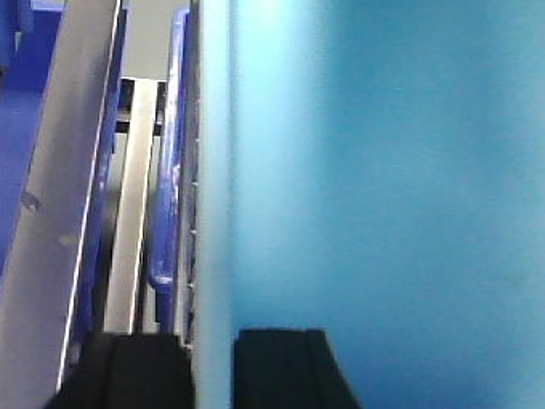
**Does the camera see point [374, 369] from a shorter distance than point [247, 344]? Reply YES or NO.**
NO

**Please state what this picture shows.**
The picture shows a close view of a smooth light blue surface with a pale raised edge, beside metallic bars and darker blue parts, with two dark gripper fingers at the bottom.

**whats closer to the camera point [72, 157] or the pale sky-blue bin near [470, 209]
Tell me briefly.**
The pale sky-blue bin near [470, 209], by the look of it.

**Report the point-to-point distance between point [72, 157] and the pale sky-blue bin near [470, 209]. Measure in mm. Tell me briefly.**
They're about 278mm apart.

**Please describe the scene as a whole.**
A smooth, light blue surface, possibly the inside of a bin or tray, fills the right side of the view and is bounded on its left by a pale edge. To the left of that edge are long metallic bars and darker blue parts running roughly from top to bottom. Two dark, blurry gripper fingers appear at the bottom, one on either side of the pale edge.

